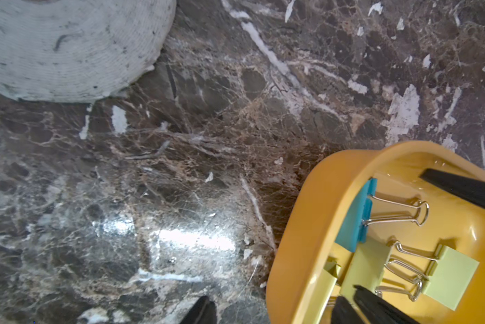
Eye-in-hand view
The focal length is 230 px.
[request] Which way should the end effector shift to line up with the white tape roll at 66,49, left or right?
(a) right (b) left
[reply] b
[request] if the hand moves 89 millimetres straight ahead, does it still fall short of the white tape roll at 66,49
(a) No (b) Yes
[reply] a
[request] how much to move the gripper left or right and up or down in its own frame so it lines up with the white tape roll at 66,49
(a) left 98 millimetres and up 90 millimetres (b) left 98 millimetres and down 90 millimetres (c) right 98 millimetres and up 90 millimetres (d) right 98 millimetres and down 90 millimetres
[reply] a
